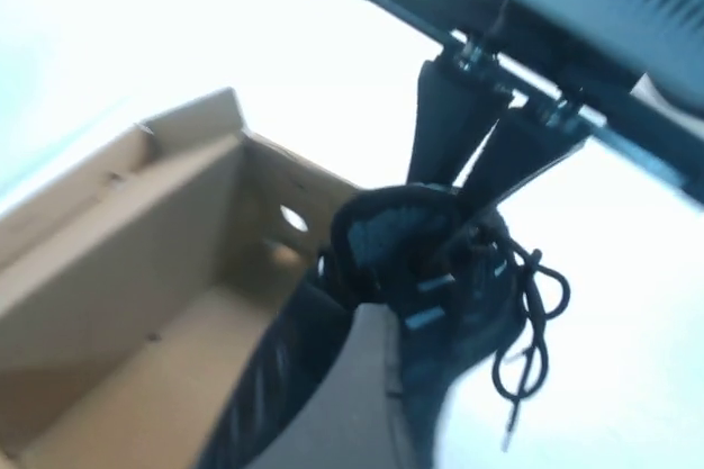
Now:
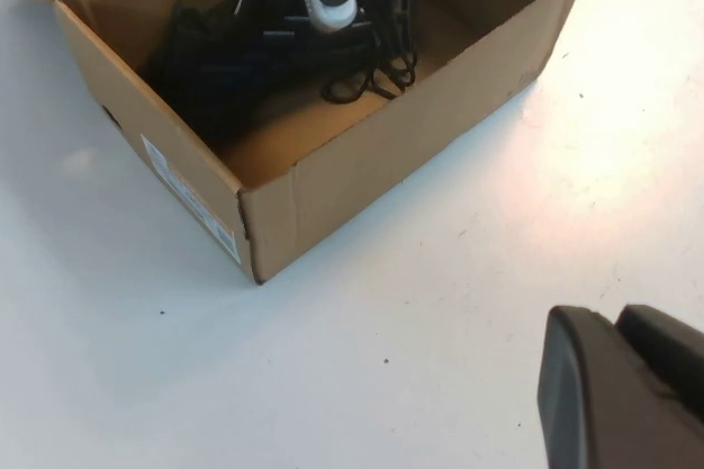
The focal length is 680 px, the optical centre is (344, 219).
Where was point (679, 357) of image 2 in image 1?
on the gripper
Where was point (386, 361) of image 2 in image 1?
out of view
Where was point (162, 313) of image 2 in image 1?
out of view
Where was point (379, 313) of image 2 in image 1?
out of view
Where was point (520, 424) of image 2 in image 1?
out of view
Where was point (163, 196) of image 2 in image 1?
out of view
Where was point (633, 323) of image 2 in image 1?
on the gripper
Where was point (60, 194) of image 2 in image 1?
out of view
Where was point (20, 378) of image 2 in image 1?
out of view
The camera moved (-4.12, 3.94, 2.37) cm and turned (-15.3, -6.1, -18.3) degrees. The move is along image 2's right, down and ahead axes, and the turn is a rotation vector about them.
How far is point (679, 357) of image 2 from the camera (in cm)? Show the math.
In image 1: it moves with the camera, so can't triangulate
Depth by eye ≈ 9.1 cm
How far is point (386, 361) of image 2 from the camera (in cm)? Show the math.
In image 1: out of view, so can't triangulate
Depth by eye ≈ 47.0 cm
